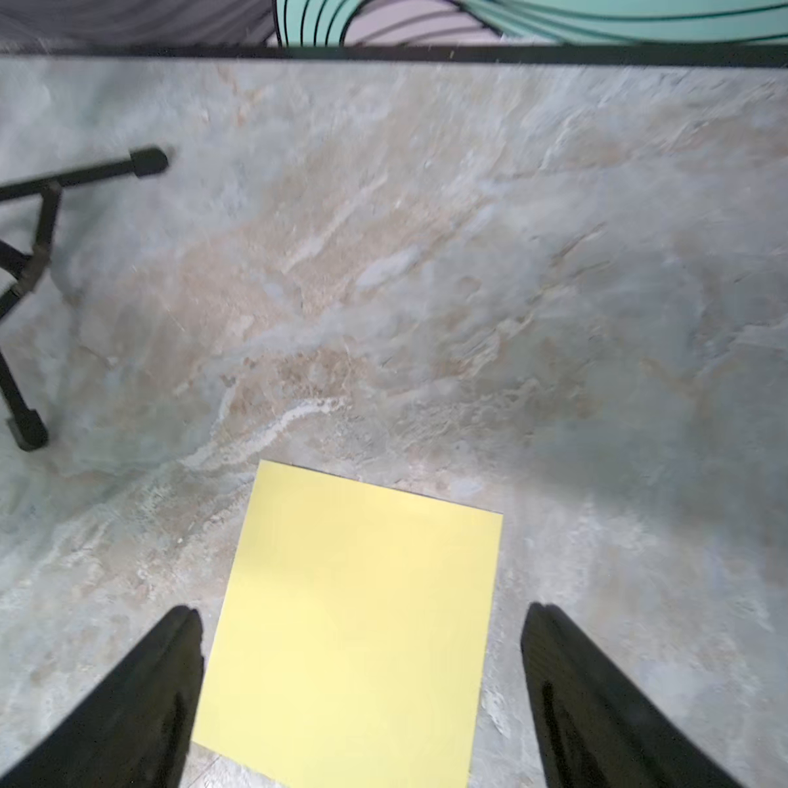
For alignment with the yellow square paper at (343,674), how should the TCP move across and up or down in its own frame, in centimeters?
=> You'd move 0.7 cm to the left and 9.8 cm down.
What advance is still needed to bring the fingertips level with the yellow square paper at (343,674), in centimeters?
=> 5.5 cm along the approach axis.
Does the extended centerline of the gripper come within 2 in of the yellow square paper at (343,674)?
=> No
